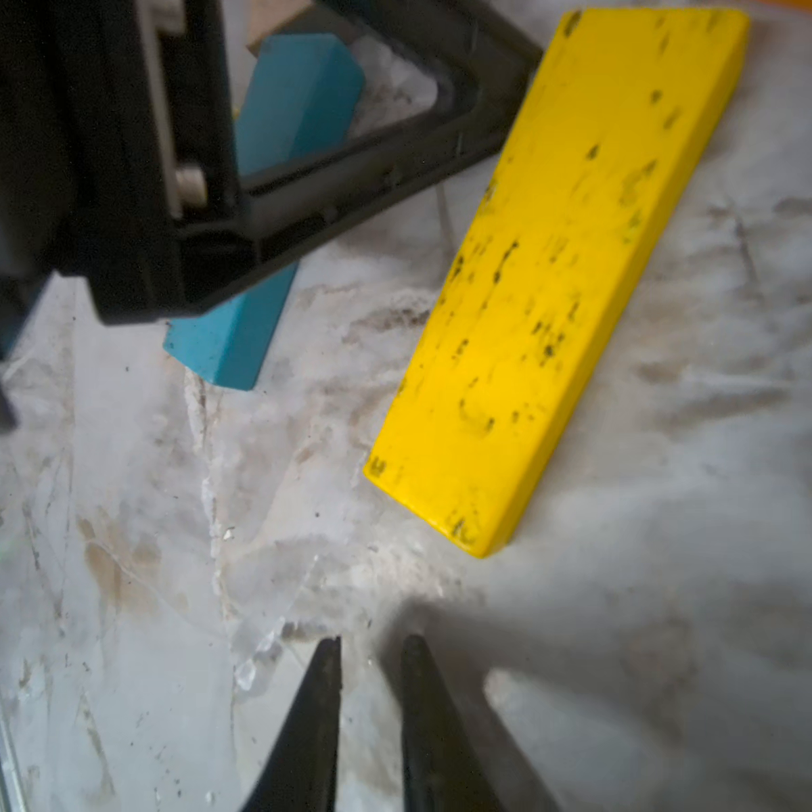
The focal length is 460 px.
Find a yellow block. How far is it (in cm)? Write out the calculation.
Pixel: (635, 77)
Edges: (475, 218), (629, 295)
Span in the image = sqrt((629 - 475)^2 + (295 - 218)^2) = 172 px
Real span ≈ 3.0 cm
Distance = focal length * real span / span in the image = 460 * 3.0 / 172 = 8.0 cm
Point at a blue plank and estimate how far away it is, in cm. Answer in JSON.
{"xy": [306, 82], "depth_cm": 11.9}
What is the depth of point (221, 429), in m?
0.143
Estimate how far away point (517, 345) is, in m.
0.080
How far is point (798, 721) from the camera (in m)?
0.066
